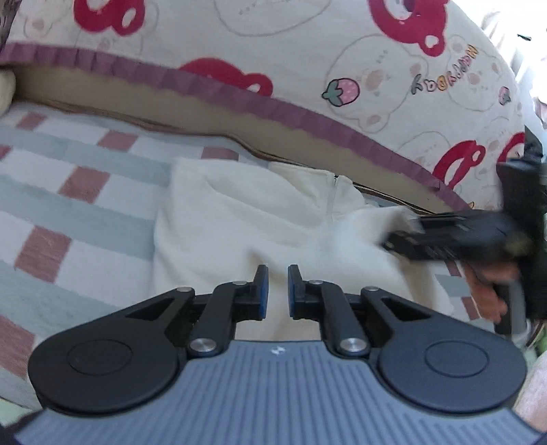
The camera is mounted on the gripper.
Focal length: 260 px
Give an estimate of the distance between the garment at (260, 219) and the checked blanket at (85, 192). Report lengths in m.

0.261 m or so.

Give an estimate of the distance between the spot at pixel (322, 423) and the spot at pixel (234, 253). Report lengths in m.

0.278 m or so.

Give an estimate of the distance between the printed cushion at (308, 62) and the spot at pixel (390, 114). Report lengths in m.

0.222 m or so.

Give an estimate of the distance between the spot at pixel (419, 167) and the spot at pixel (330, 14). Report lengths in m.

0.442 m or so.

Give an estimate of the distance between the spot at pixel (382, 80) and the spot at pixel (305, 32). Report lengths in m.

0.191 m or so.

